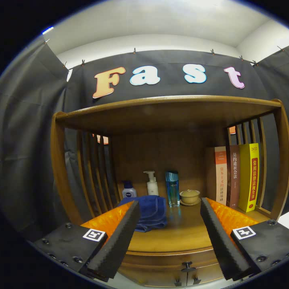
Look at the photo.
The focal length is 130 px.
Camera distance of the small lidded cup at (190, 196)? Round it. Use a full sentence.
Relative to the camera, the small lidded cup at (190, 196) sits at a depth of 44cm.

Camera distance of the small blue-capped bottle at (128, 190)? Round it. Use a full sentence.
Relative to the camera, the small blue-capped bottle at (128, 190) sits at a depth of 52cm.

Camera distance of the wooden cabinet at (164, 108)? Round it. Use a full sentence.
Relative to the camera, the wooden cabinet at (164, 108) sits at a depth of 27cm.

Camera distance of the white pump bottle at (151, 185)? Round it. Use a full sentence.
Relative to the camera, the white pump bottle at (151, 185) sits at a depth of 51cm.

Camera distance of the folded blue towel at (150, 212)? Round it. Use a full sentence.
Relative to the camera, the folded blue towel at (150, 212) sits at a depth of 35cm.

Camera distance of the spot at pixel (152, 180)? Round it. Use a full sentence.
Relative to the camera, the spot at pixel (152, 180) sits at a depth of 52cm.

